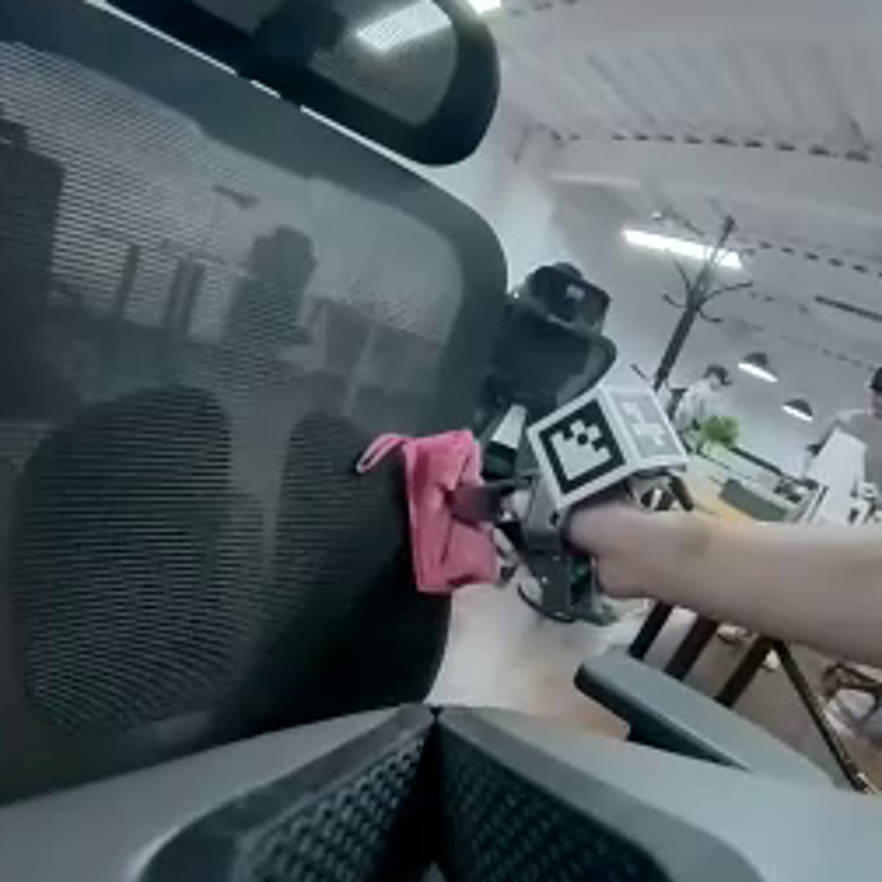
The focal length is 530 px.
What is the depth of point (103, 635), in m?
0.268
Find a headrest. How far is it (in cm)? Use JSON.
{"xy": [341, 40], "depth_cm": 33.5}
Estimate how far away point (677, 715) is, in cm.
37.9
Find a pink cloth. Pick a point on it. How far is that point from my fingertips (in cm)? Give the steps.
Where the fingertips would meet: at (461, 704), depth ≈ 11.0 cm
Pink cloth: at (453, 558), depth ≈ 44.9 cm
Forward = object depth − fingertip depth = 44.9 − 11.0 = 33.9 cm
Right of the fingertips ≈ 1.6 cm
Down from the fingertips ≈ 3.0 cm
Total distance = √(forward² + right² + down²) = √(33.9² + 1.6² + 3.0²) = 34.1 cm
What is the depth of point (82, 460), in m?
0.253
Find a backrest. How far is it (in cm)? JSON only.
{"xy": [148, 295], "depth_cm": 27.3}
